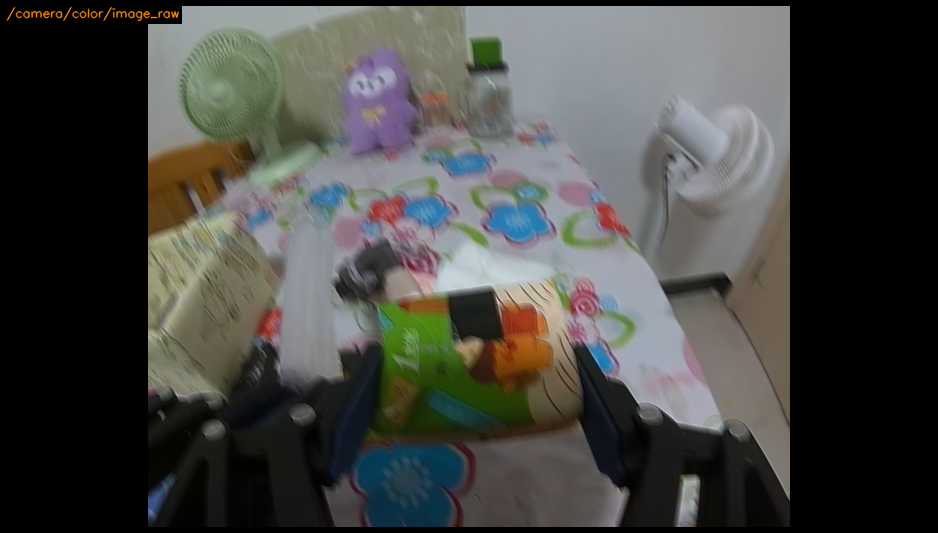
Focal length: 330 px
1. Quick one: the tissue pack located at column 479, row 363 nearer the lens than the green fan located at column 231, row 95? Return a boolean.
true
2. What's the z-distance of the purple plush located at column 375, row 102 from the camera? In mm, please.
Roughly 518 mm from the viewpoint.
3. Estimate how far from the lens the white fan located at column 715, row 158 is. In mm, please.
The depth is 509 mm.
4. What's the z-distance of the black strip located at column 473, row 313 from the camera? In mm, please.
The depth is 115 mm.
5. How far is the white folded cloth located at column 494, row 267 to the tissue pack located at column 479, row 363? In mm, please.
168 mm or so.
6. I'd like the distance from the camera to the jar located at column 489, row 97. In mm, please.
The camera is 504 mm from the jar located at column 489, row 97.
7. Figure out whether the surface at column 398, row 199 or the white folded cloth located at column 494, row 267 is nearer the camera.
The closer one is the white folded cloth located at column 494, row 267.
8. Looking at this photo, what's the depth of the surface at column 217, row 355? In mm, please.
Its depth is about 199 mm.
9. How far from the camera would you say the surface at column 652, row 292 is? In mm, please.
I'd estimate 270 mm.
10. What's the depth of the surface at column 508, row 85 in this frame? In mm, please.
The surface at column 508, row 85 sits about 504 mm away.
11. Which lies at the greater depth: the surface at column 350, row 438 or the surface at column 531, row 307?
The surface at column 531, row 307 is more distant.
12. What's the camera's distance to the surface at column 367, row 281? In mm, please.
Depth: 269 mm.
